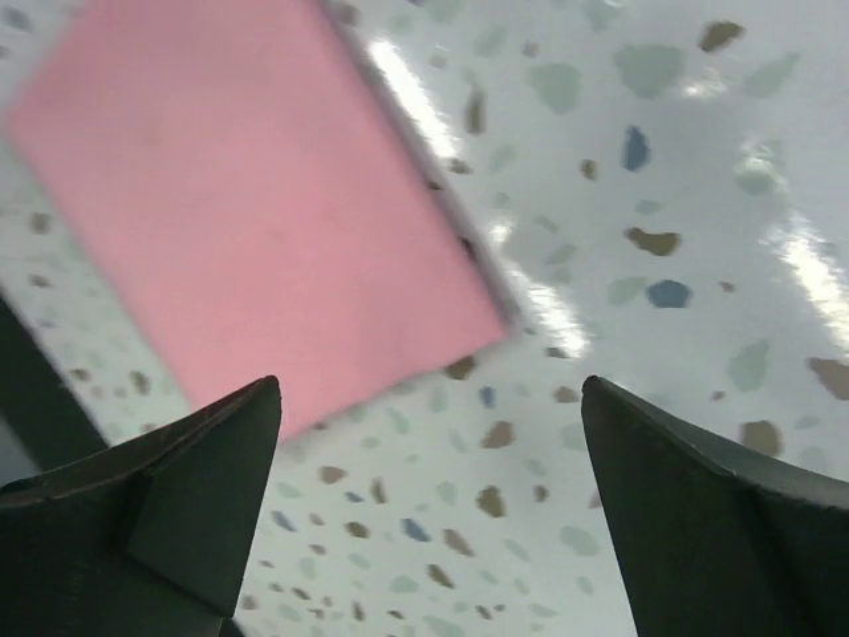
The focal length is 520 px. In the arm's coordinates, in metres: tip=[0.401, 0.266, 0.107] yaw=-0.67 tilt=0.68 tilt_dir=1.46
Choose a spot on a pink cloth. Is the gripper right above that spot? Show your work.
Pink cloth: pixel (210, 142)
Where the gripper would land: (516, 306)
Error right in the image ≈ -0.166 m
Error up in the image ≈ 0.070 m
Image right, in the arm's axes = (cos(yaw), sin(yaw)) = (cos(-0.67), sin(-0.67)) = (0.784, -0.621)
Image up, in the arm's axes = (-sin(yaw), cos(yaw)) = (0.621, 0.784)
Move = error right × image right + error up × image up = -0.166 × (0.784, -0.621) + 0.070 × (0.621, 0.784) = (-0.087, 0.158) m
Target = tip + move = (0.401, 0.266) + (-0.087, 0.158) = (0.314, 0.424) m
Length of the move = √((-0.087)² + 0.158²) = 0.180 m
Lined up (within 0.02 m)? 0.180 ≥ 0.02, so no
